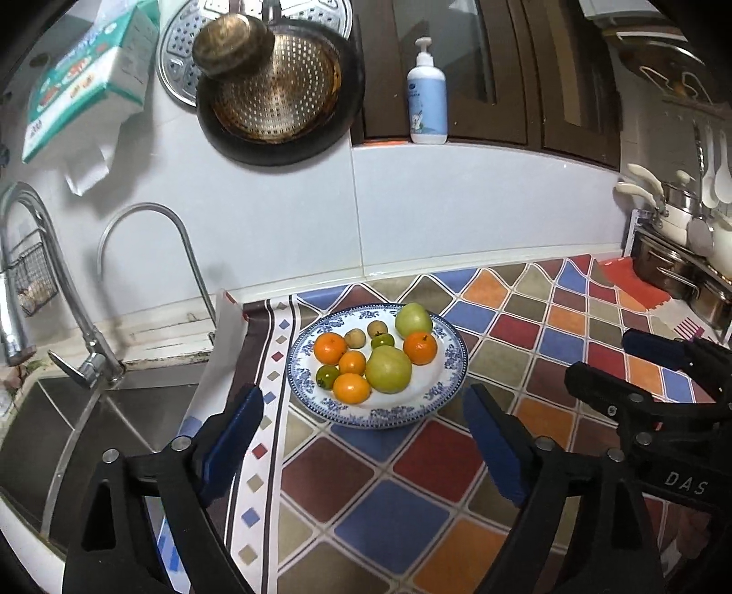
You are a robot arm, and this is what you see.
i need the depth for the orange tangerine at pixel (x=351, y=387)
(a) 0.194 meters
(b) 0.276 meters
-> b
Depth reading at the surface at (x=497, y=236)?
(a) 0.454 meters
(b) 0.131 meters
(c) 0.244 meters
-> a
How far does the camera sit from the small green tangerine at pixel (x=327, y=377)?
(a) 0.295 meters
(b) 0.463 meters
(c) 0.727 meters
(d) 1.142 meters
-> a
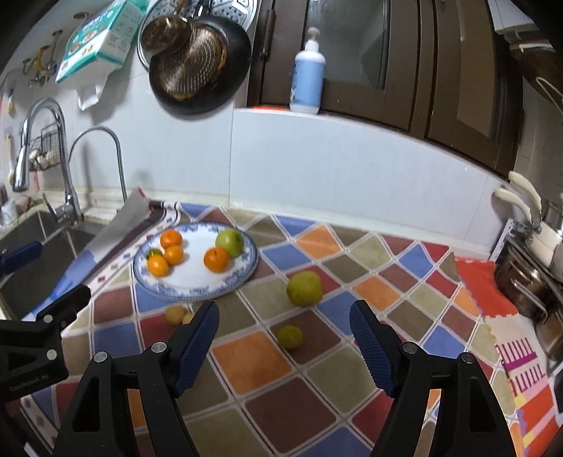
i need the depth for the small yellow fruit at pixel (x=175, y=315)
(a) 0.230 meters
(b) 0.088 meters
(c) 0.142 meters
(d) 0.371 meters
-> a
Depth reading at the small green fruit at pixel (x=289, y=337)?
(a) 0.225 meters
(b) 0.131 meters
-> a
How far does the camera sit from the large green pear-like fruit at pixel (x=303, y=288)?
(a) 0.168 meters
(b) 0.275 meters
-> b
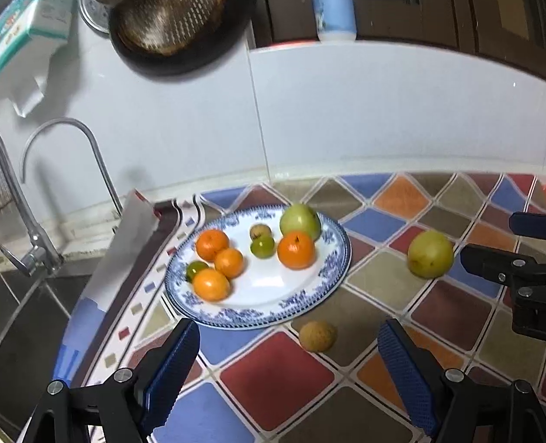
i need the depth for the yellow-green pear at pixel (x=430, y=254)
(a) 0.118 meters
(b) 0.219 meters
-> b
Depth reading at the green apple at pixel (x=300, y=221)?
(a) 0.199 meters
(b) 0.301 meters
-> b
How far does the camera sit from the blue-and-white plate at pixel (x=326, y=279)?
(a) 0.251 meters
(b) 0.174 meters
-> a
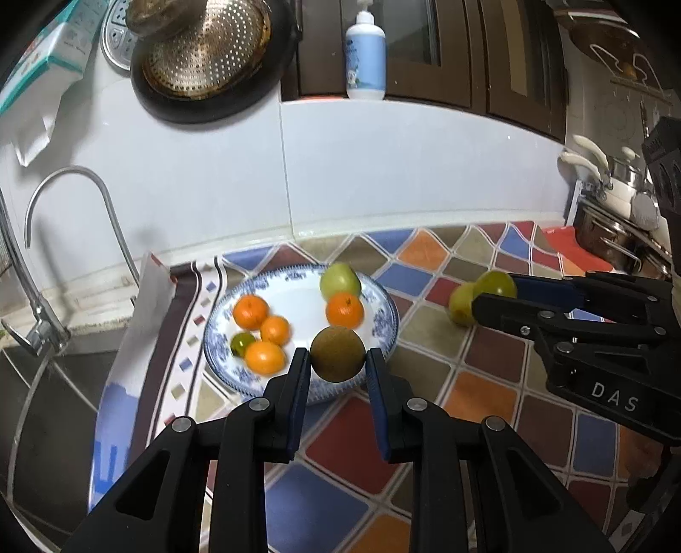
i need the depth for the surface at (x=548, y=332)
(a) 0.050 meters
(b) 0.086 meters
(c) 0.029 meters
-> b
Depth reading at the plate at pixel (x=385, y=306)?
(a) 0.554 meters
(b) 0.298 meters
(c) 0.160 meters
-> b
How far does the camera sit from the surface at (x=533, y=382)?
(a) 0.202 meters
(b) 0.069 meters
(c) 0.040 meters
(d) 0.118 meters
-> a
